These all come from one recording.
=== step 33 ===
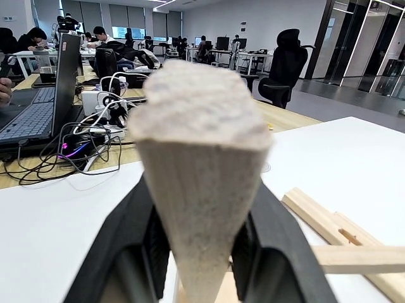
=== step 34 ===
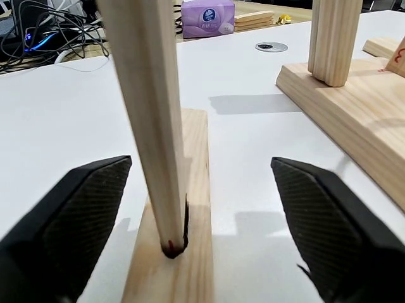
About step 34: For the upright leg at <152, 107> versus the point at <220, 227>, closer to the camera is the upright leg at <152, 107>.
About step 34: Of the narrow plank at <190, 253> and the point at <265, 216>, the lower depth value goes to the narrow plank at <190, 253>.
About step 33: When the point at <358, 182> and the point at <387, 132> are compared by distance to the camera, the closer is the point at <358, 182>.
